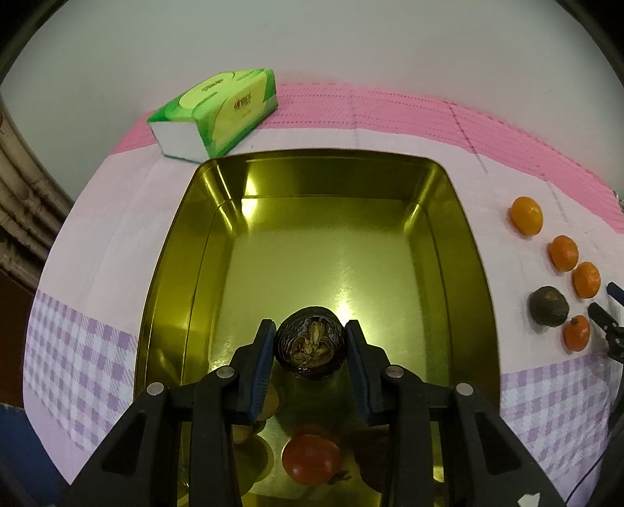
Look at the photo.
Input: Find out if the gold tin seen at x=176, y=242 is farther than 6.4cm from the camera
(Y/N)
Output: Y.
Input: Ranking point x=323, y=458 and point x=106, y=313 by distance from the camera, which comes out farther?
Output: Point x=106, y=313.
Input: Give an estimate of the distance between the gold tin seen at x=176, y=242 and point x=359, y=211. (in centimetres)
Output: ~13.2cm.
Input: Is point x=406, y=204 nearer to the point the photo was taken from than point x=350, y=126? (Y/N)
Output: Y.
